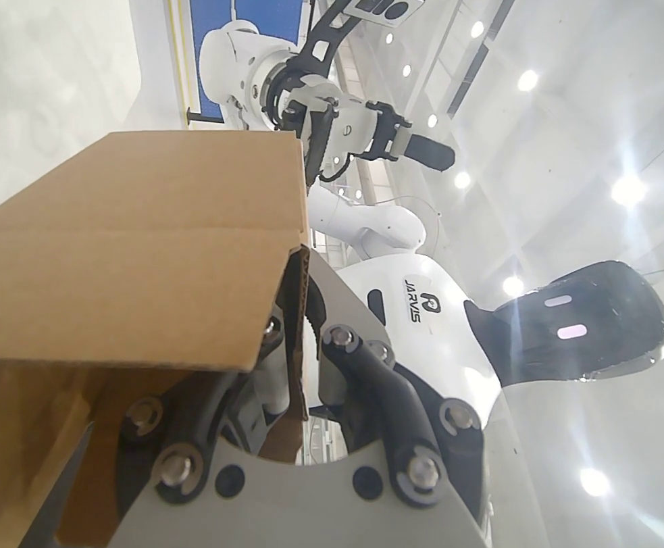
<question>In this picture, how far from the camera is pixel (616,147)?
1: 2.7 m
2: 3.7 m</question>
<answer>2</answer>
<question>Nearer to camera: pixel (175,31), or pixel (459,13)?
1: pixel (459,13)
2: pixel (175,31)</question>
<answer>2</answer>
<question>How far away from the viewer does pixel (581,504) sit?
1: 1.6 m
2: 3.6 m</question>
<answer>2</answer>
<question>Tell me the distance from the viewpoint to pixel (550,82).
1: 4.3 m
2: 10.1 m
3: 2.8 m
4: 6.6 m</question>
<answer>1</answer>
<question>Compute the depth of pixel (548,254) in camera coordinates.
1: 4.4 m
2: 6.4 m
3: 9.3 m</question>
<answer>1</answer>
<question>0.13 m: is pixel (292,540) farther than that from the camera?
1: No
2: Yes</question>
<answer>1</answer>
